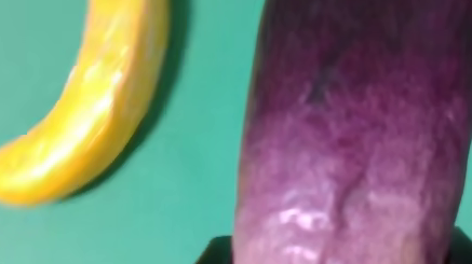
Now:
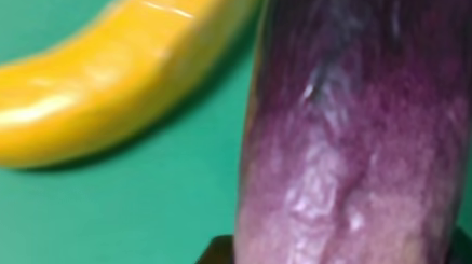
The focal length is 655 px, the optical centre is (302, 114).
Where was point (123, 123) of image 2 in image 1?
[102, 154]
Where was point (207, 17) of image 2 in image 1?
[133, 66]
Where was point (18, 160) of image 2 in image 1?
[44, 197]
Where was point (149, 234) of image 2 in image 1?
[144, 219]
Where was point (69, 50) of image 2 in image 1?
[50, 117]
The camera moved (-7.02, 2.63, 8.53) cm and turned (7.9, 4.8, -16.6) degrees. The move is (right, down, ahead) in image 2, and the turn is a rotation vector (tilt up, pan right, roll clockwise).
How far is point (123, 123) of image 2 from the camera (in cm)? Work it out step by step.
Same point in image 1: (102, 154)
Lens distortion: small
Corrected for the turn = (102, 154) rotated by (-7.9, -4.8, 16.6) degrees = (22, 177)
Shift in x = 22 - 123 = -101 px
Pixels from centre = 22 - 302 = -280 px
Depth = (focal length * move right - pixels from centre * move ahead) / shift = (655 * (-7.02) - (-280) * 8.53) / (-101) = (-4598.1 - (-2388.4)) / (-101) = -2209.7 / (-101) = 21.9 cm
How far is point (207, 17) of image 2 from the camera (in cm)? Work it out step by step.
Same point in image 1: (133, 66)
Lens distortion: small
Corrected for the turn = (133, 66) rotated by (-7.9, -4.8, 16.6) degrees = (83, 100)
Shift in x = 83 - 207 = -124 px
Pixels from centre = 83 - 302 = -219 px
Depth = (focal length * move right - pixels from centre * move ahead) / shift = (655 * (-7.02) - (-219) * 8.53) / (-124) = (-4598.1 - (-1868.07)) / (-124) = -2730.03 / (-124) = 22.0 cm
